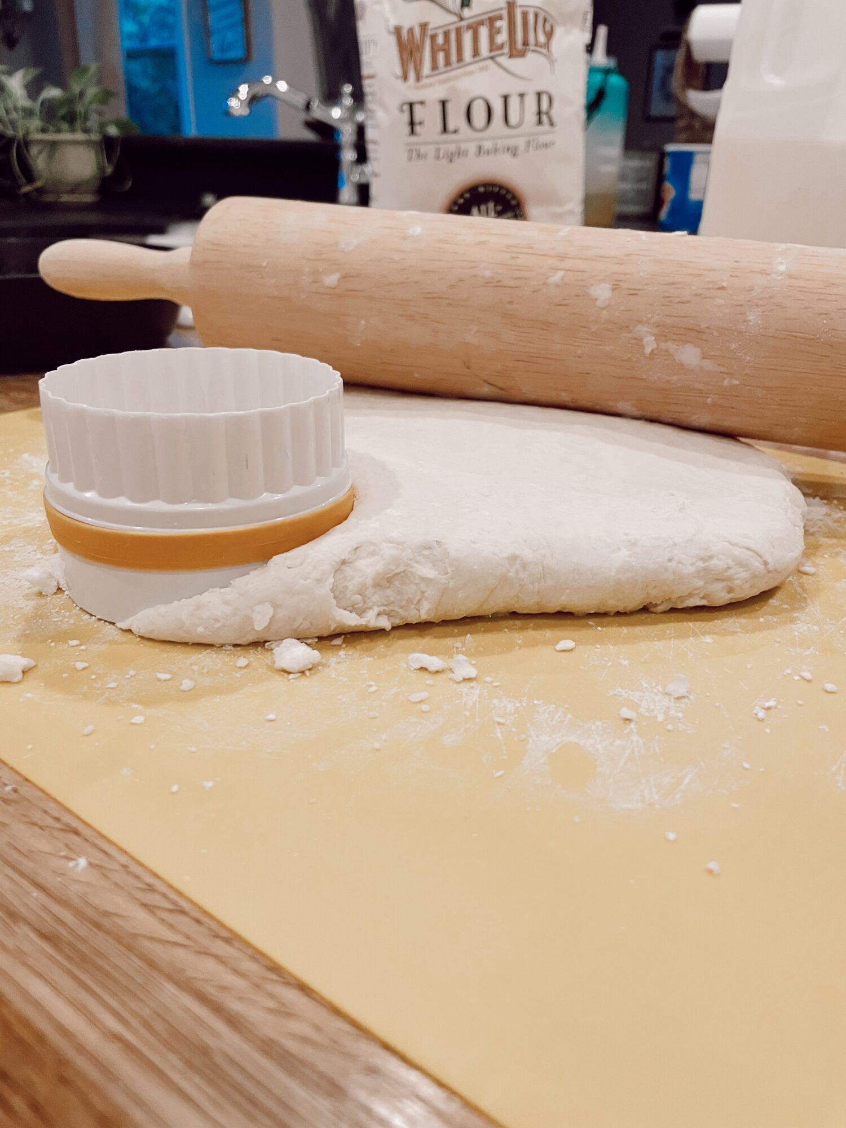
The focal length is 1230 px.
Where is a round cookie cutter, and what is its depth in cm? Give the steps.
Location: (188, 468)
Endpoints: (48, 518), (342, 416)
Size in pixels = √((342 − 48)² + (518 − 416)²) = 311 px
Real size ≈ 8.0 cm
Depth = focal length × real size / size in pixels = 1230 × 8.0 / 311 = 31.6 cm
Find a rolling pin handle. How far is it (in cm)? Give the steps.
Location: (116, 271)
Endpoints: (38, 264), (187, 276)
Size in pixels = √((187 − 38)² + (276 − 264)²) = 149 px
Real size ≈ 5.5 cm
Depth = focal length × real size / size in pixels = 1230 × 5.5 / 149 = 45.4 cm
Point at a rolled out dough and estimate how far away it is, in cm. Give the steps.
Location: (511, 525)
Endpoints: (127, 621), (798, 492)
Size in pixels = √((798 − 127)² + (621 − 492)²) = 683 px
Real size ≈ 18.6 cm
Depth = focal length × real size / size in pixels = 1230 × 18.6 / 683 = 33.5 cm
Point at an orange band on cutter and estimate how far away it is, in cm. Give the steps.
Location: (195, 540)
Endpoints: (62, 547), (344, 520)
Size in pixels = √((344 − 62)² + (547 − 520)²) = 283 px
Real size ≈ 7.3 cm
Depth = focal length × real size / size in pixels = 1230 × 7.3 / 283 = 31.7 cm
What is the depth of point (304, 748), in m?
0.287
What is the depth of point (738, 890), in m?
0.258
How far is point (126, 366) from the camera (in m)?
0.347
